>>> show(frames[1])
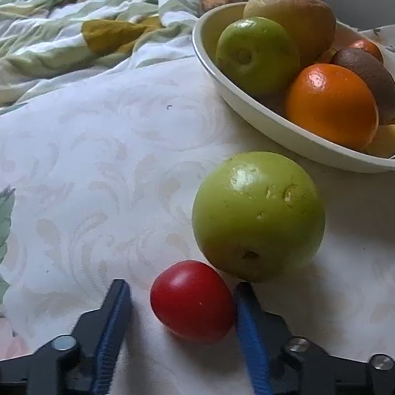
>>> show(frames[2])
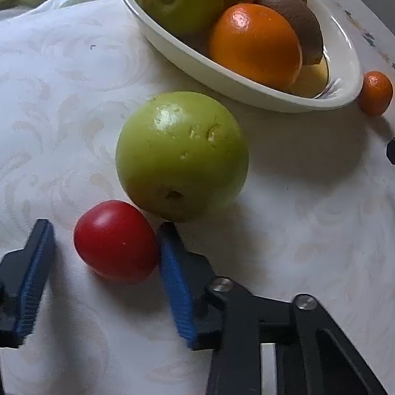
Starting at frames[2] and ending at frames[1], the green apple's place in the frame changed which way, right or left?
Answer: right
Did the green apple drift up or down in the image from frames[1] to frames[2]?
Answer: up
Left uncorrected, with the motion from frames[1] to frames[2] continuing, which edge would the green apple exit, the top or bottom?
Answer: top
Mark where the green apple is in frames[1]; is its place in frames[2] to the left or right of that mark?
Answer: left
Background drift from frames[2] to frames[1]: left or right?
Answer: right
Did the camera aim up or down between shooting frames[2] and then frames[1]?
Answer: up
